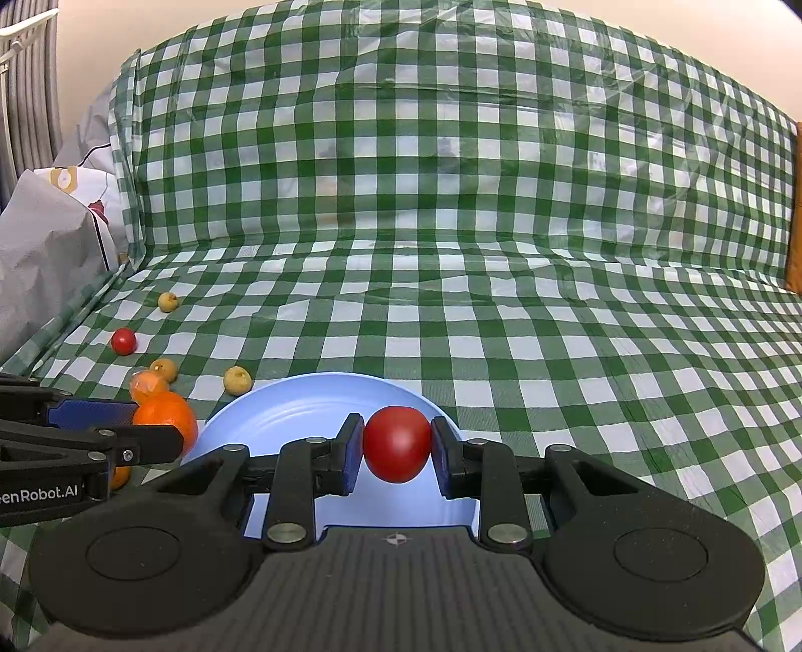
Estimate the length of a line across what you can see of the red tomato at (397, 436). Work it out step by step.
Physical size ≈ 2.8 cm
Edges: (397, 405), (397, 483)
Apparent size = 483 - 405 = 78 px
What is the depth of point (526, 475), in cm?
8.4
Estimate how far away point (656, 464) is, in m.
0.248
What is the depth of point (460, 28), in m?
0.415
